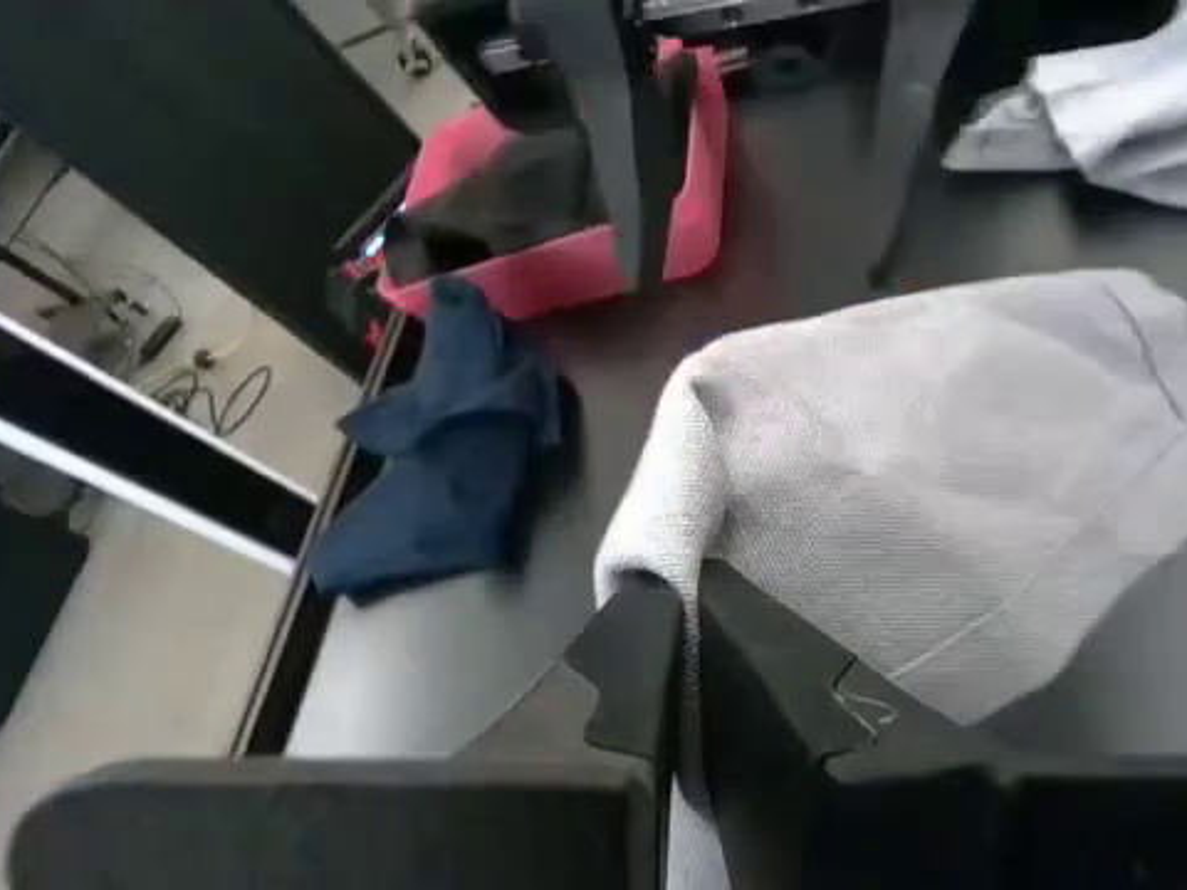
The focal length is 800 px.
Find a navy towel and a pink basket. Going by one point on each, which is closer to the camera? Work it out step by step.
Navy towel: at (463, 423), depth ≈ 49.3 cm
Pink basket: at (562, 273), depth ≈ 55.2 cm
Depths: 49.3 < 55.2
Answer: navy towel
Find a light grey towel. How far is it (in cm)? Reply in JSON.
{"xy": [940, 456], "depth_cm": 13.0}
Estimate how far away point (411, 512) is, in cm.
50.6
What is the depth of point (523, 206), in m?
0.561
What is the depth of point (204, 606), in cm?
204.6
